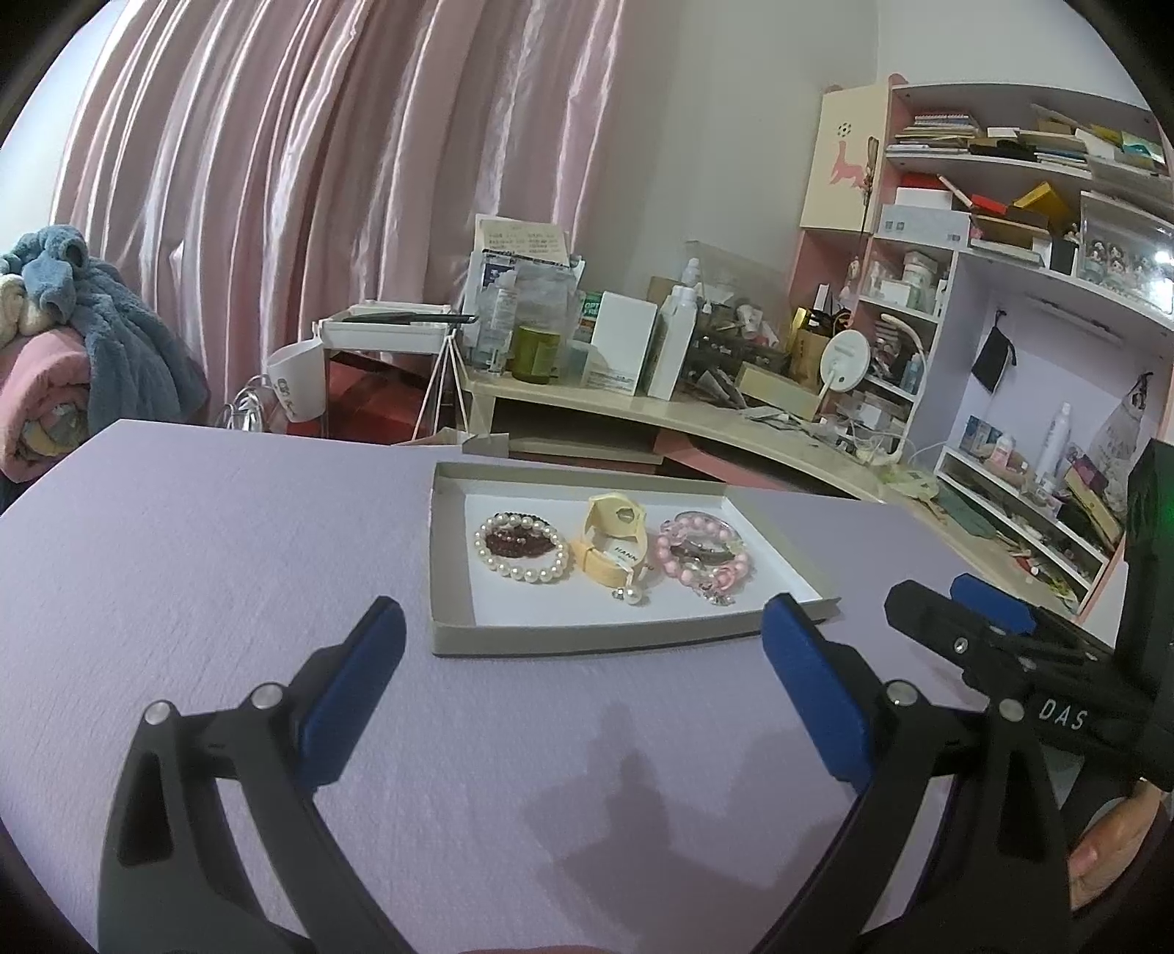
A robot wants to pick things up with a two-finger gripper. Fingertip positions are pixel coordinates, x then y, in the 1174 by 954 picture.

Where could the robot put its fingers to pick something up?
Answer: [[650, 539], [748, 578]]

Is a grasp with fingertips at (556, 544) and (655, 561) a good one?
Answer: Yes

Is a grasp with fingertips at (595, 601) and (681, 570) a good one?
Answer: No

